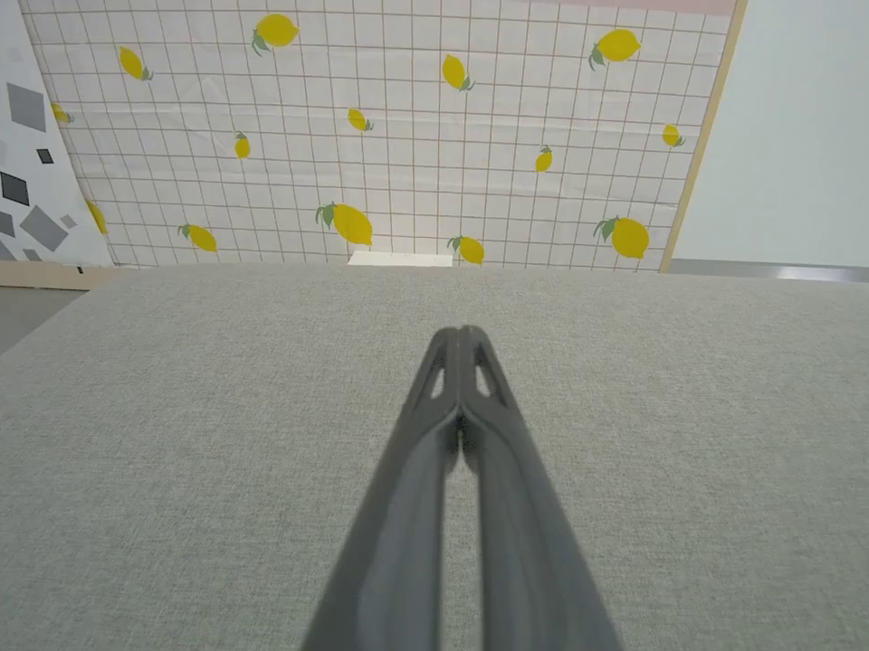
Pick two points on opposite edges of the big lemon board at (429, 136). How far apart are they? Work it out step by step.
Real size ≈ 121.6 cm
Edges: (70, 136), (703, 136)
Size in pixels = 703 − 70 = 633 px
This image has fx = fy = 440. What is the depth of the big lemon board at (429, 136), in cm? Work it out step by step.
Depth = focal length × real size ÷ size in pixels = 440 × 121.6 ÷ 633 = 84.5 cm
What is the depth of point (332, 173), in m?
0.87
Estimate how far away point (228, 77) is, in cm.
78.4
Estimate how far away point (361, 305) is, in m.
0.37
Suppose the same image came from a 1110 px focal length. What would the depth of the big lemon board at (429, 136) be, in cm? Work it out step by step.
Depth = focal length × real size ÷ size in pixels = 1110 × 121.6 ÷ 633 = 213.2 cm
